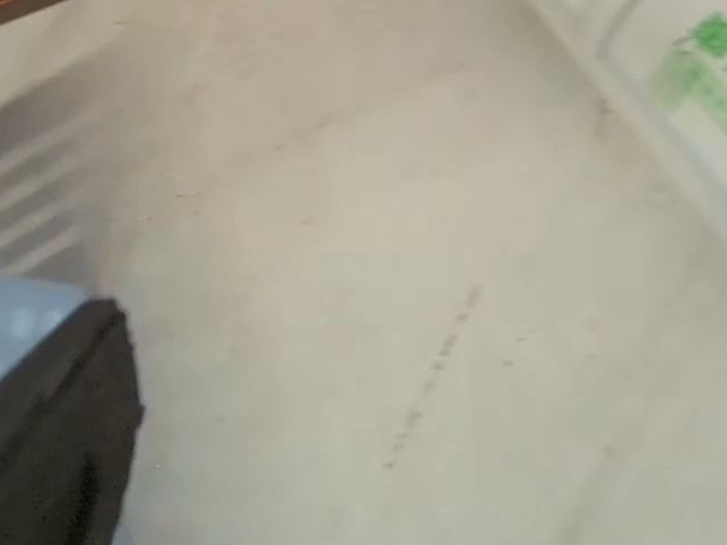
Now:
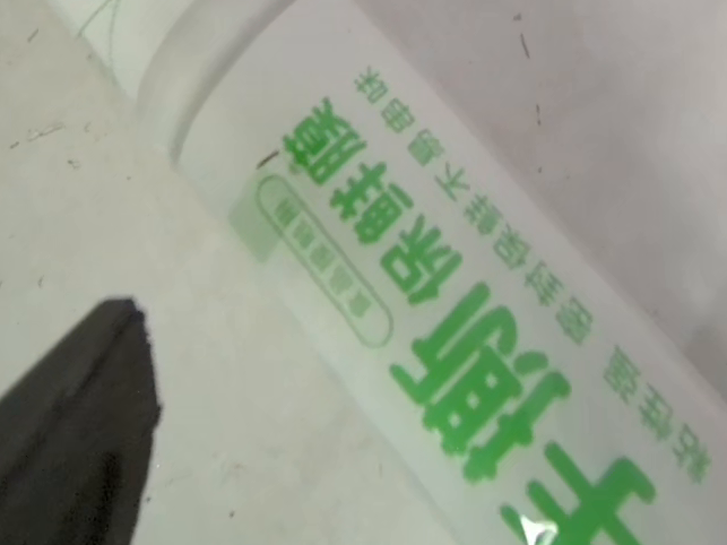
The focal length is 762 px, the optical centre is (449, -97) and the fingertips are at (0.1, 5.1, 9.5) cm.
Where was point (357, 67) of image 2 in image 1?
out of view
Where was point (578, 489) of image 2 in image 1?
out of view
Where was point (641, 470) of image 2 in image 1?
out of view
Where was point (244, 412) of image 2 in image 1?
[602, 280]
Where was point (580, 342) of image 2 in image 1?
out of view
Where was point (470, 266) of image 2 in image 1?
out of view
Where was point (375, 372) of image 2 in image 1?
out of view
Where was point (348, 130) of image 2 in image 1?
out of view
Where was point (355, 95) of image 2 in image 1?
out of view
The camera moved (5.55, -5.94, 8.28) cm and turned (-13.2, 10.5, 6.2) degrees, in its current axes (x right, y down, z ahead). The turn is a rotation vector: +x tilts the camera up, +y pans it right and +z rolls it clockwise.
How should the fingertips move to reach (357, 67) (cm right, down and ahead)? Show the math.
Match in image 1: out of view, so can't triangulate
Depth ≈ 13.5 cm
Right of the camera ≈ -1.6 cm
Down from the camera ≈ 2.7 cm
From the fingertips = (right, down, depth) - fingertips = (-1.6, 2.7, 13.5) - (0.1, 5.1, 9.5) = (-1.7, -2.4, 4.0) cm
Between the fingers? no
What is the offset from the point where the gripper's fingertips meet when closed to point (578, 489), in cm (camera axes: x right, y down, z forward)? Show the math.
Match in image 1: out of view, so can't triangulate
Depth ≈ 11.4 cm
Right of the camera ≈ 1.9 cm
Down from the camera ≈ 8.2 cm
From the fingertips = (right, down, depth) - fingertips = (1.9, 8.2, 11.4) - (0.1, 5.1, 9.5) = (1.8, 3.1, 1.9) cm
Between the fingers? no
